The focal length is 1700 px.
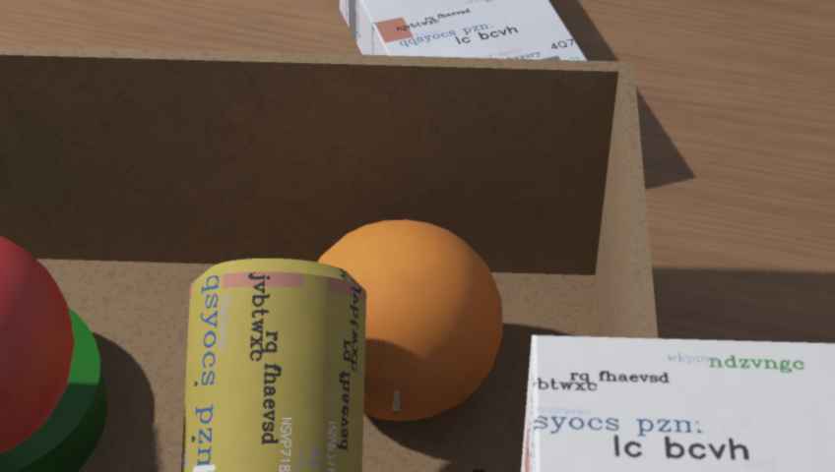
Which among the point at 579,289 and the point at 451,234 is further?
the point at 579,289

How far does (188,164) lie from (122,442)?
120mm

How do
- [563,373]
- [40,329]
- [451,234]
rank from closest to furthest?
1. [563,373]
2. [40,329]
3. [451,234]

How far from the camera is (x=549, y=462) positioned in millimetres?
312

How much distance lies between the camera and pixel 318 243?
0.750 metres

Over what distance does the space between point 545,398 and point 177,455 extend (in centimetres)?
38.6

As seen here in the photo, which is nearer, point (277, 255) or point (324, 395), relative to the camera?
point (324, 395)

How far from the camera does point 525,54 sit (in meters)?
0.820

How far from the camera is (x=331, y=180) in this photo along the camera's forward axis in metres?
0.724

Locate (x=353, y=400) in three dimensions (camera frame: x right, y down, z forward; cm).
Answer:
(-2.2, 5.7, 58.2)

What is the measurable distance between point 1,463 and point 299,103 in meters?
0.185

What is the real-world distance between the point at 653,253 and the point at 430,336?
0.167 metres

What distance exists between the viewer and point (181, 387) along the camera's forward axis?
27.96 inches

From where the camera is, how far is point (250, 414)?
22.17 inches

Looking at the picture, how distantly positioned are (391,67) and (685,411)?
377 mm

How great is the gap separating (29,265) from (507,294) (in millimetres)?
251

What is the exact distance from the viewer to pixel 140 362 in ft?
2.363

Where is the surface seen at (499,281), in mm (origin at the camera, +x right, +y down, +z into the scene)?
(37, 20, 755)

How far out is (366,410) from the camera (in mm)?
671

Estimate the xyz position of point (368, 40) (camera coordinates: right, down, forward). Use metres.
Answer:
(-0.025, -0.098, 0.853)

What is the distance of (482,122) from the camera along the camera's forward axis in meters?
0.698

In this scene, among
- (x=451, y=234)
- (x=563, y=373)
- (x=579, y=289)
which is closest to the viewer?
(x=563, y=373)
